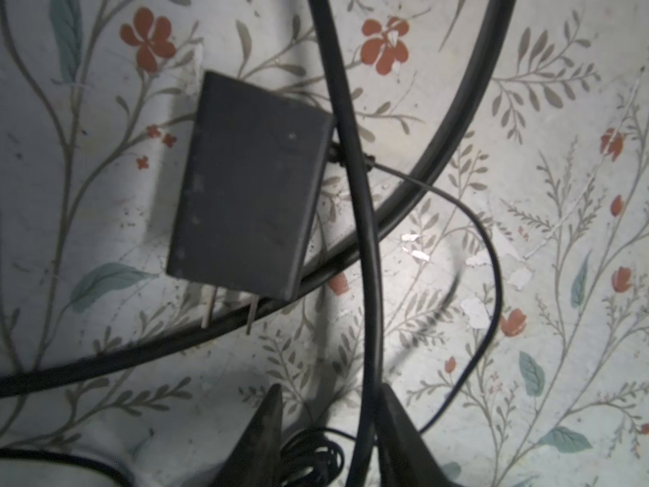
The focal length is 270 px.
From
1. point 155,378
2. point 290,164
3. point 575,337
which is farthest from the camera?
point 575,337

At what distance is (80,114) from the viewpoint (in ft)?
0.276

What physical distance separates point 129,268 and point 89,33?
67mm

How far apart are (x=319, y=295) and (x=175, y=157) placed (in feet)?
0.215

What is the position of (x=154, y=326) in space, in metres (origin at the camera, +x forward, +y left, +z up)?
(0.095, 0.059, -0.027)

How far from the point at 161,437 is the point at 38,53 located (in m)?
0.122

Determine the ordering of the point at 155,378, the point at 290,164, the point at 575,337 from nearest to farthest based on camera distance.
the point at 290,164 → the point at 155,378 → the point at 575,337

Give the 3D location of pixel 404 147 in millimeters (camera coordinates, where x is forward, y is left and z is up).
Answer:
(100, -29, 33)

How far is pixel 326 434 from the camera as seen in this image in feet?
0.360

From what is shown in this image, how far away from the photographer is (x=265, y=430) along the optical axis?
7.2 cm

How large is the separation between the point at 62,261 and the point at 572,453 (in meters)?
0.227

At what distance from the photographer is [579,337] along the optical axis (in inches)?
4.84

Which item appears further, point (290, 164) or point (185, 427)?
point (185, 427)

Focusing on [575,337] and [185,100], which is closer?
[185,100]

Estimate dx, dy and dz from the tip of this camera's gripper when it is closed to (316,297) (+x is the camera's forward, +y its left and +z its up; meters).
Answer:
(0.008, 0.003, 0.032)

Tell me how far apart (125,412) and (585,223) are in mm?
194

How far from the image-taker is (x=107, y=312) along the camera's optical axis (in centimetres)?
9.2

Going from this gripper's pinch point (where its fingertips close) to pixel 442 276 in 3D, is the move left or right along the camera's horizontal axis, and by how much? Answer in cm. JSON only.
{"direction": "right", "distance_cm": 4.7}

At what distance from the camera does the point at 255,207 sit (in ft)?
0.232

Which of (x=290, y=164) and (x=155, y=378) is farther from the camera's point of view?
(x=155, y=378)

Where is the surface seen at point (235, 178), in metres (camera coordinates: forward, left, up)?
(0.069, 0.022, 0.015)

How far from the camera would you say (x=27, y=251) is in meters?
0.087

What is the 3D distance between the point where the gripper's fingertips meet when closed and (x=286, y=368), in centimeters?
1.9

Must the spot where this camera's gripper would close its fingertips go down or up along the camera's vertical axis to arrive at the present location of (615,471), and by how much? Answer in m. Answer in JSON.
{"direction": "down", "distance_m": 0.058}

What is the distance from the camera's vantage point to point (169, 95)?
0.286ft

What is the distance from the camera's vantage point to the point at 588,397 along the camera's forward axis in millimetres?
128

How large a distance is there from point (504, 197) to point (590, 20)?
2.81 inches
